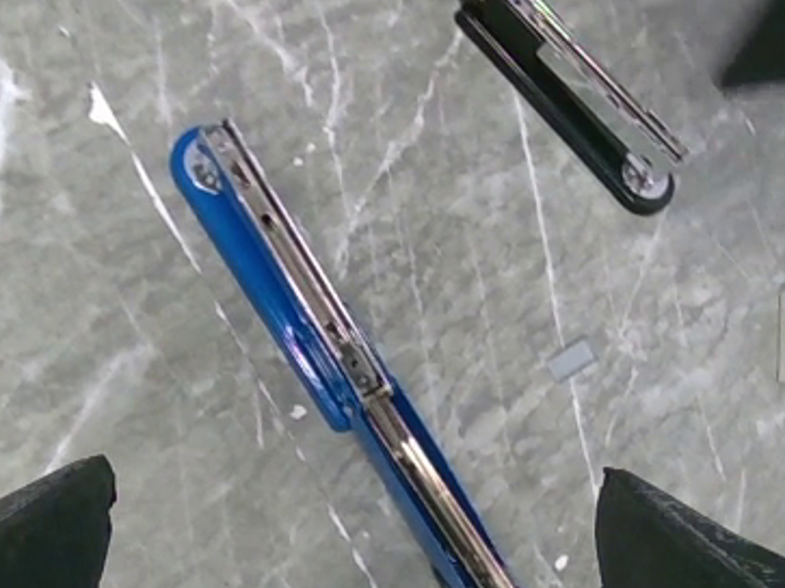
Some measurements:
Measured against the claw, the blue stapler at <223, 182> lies left.
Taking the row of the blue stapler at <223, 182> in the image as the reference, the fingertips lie below it.
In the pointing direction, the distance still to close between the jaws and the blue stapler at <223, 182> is 22cm.
